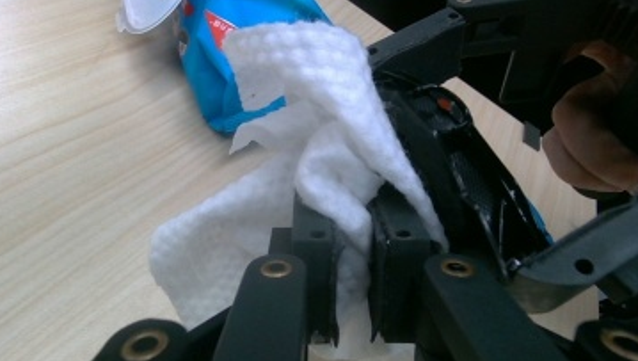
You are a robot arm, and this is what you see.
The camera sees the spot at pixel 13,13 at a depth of 10.0 in.
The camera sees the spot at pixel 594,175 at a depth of 6.3 in.
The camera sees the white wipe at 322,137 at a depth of 3.5 in.
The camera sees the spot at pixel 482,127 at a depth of 16.2 in.
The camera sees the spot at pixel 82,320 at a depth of 6.5 in.
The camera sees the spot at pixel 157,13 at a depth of 9.7 in.
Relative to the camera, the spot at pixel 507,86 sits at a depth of 5.9 in.
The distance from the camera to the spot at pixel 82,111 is 9.0 in.
